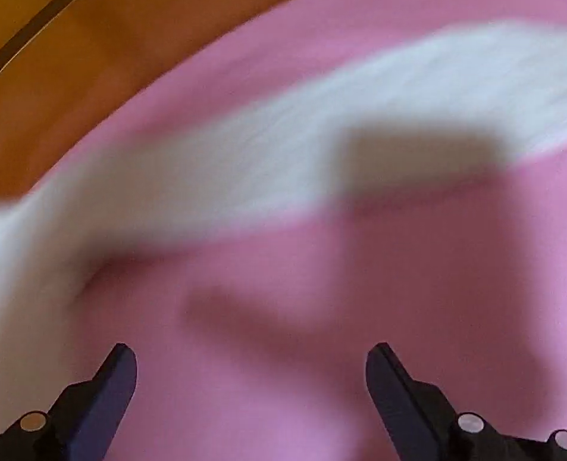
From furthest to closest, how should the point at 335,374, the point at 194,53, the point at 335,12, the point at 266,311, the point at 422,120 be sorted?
the point at 194,53 > the point at 335,12 > the point at 422,120 > the point at 266,311 > the point at 335,374

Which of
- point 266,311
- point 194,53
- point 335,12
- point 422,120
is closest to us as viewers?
point 266,311

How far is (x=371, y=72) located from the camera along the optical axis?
0.23m

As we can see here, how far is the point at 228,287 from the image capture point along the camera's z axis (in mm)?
172

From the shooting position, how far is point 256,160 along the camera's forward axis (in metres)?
0.22

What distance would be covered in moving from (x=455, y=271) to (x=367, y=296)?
3.6 centimetres

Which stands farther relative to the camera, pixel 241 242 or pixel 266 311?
pixel 241 242

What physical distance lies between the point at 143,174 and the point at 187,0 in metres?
0.28

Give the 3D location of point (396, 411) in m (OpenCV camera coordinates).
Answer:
(0.031, 0.047, 0.087)

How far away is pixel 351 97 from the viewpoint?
22.1 cm

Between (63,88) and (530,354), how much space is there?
53.0 cm

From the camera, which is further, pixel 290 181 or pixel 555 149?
pixel 290 181

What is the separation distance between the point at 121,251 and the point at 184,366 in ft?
0.35

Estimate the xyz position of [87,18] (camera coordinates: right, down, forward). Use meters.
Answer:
(-0.234, -0.269, 0.359)

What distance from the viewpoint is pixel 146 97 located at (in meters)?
0.40

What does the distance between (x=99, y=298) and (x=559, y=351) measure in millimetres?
240

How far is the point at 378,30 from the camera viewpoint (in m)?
0.26

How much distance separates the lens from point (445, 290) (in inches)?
5.07

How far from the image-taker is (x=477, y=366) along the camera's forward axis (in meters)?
0.11

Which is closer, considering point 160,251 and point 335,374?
point 335,374

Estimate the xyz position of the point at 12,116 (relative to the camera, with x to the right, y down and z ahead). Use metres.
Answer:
(-0.359, -0.163, 0.385)

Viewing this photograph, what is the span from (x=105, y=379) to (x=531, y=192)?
0.17 metres

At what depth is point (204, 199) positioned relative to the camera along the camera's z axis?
8.64 inches
